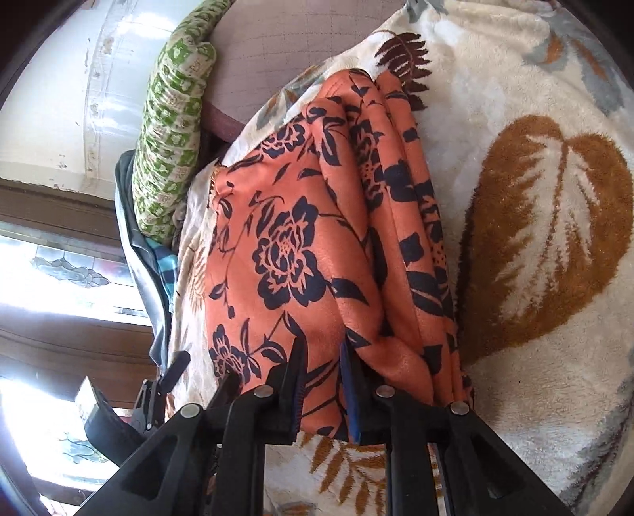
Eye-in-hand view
Can you tell how far the point at (x=190, y=219) is from the camera? Roughly is fine.
approx. 48 cm
Tell me how far into the scene the point at (x=170, y=127) sits, measured from the camera. Roughly is fine.
approx. 31 cm
Can you tell how far the point at (x=312, y=344) is from the camera? Roughly is fine.
approx. 13 cm
The point at (x=128, y=174) — depth? Roughly is fine.
approx. 49 cm
Give the depth of the point at (x=268, y=429) relative to the camera. Roughly is fine.
approx. 6 cm
How far into the scene is the point at (x=354, y=330), counting from the camera? Roughly is fine.
approx. 10 cm
Depth of the point at (x=334, y=479) from the viewer? Roughly is fine.
approx. 14 cm
Estimate the true distance between the point at (x=312, y=344) and the point at (x=190, y=219). Roughly is fine.
approx. 48 cm
